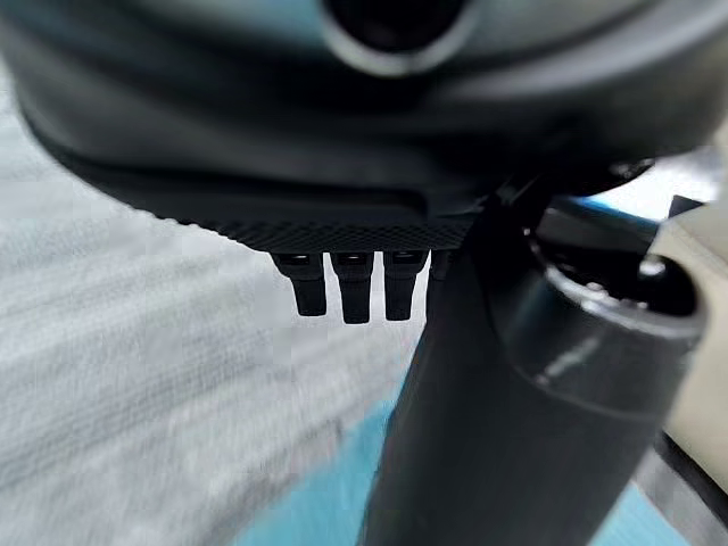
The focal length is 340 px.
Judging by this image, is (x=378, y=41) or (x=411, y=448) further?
(x=411, y=448)

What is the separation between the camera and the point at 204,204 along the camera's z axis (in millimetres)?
70

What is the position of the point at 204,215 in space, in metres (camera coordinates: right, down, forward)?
(-0.038, -0.015, 0.074)

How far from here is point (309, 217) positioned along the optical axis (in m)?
0.08

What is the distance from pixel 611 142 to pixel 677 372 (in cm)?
3.9

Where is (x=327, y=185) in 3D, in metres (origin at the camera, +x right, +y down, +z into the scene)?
(-0.010, -0.019, 0.066)

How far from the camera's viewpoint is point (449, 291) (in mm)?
73

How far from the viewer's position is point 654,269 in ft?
0.20

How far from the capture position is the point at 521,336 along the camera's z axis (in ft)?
0.20

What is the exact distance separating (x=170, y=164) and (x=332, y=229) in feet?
0.12

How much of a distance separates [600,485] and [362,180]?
71 millimetres

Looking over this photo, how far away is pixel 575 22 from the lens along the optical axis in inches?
1.89

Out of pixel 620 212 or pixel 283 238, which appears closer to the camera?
pixel 620 212

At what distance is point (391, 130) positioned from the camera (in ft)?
0.18

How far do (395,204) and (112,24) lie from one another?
0.05 meters

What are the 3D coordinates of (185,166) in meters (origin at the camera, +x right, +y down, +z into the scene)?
(-0.035, -0.021, 0.062)

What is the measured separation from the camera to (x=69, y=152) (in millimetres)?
61

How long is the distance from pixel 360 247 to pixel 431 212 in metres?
0.03

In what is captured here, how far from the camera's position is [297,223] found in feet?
0.26

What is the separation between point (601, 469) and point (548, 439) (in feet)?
0.03
